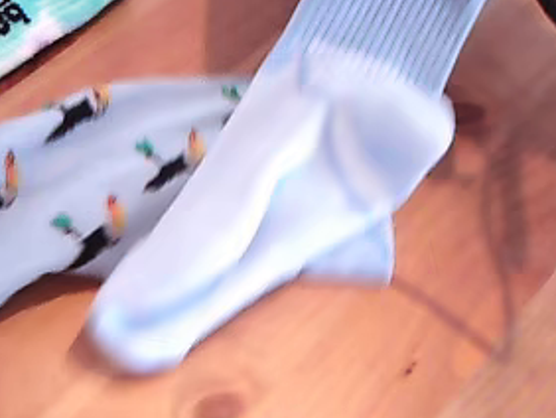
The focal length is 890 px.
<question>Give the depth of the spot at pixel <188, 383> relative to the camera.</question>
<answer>The spot at pixel <188, 383> sits about 10.9 in away.</answer>
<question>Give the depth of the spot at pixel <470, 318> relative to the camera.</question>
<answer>The spot at pixel <470, 318> sits about 12.3 in away.</answer>
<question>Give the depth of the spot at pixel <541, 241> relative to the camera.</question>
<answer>The spot at pixel <541, 241> sits about 13.2 in away.</answer>
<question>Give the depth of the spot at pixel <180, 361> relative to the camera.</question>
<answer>The spot at pixel <180, 361> sits about 11.0 in away.</answer>
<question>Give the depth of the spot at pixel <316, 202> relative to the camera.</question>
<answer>The spot at pixel <316, 202> sits about 11.9 in away.</answer>
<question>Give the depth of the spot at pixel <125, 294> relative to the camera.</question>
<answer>The spot at pixel <125, 294> sits about 11.0 in away.</answer>
